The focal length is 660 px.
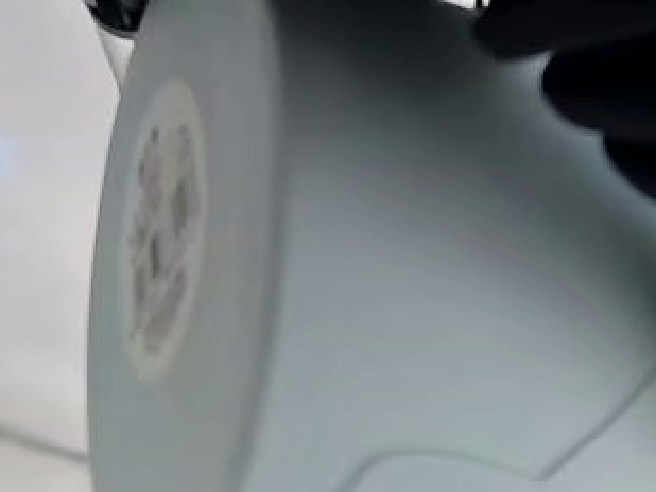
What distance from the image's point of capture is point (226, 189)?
0.068m

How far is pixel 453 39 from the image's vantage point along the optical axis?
2.96 inches

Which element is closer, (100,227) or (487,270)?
(487,270)

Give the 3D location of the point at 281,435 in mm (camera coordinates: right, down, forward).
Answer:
(-4, 18, 60)

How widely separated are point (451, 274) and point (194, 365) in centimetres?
2.9

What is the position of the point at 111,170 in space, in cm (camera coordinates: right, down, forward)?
(-3.1, -1.1, 10.1)

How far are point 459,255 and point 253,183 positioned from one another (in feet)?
0.072

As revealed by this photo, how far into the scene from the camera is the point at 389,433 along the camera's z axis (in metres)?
0.065

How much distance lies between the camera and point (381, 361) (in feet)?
0.210

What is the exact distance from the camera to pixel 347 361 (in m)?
0.062

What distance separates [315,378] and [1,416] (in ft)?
2.325

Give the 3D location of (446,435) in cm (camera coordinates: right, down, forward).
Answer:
(1.3, 2.0, 6.8)

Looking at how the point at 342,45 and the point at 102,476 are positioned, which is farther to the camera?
the point at 102,476

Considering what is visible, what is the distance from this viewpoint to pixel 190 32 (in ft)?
0.259

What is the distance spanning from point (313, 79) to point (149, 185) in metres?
0.031

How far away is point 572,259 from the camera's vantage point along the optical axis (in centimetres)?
7.4

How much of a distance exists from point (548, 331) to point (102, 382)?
0.199 ft

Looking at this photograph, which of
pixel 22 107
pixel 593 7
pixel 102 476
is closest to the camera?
pixel 593 7

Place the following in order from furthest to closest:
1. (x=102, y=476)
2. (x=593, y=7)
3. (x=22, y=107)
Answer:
(x=22, y=107) → (x=102, y=476) → (x=593, y=7)

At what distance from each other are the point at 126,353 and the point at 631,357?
0.064m

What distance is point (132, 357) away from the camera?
0.278 ft

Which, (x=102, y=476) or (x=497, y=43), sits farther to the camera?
(x=102, y=476)

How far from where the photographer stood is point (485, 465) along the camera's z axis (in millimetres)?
71
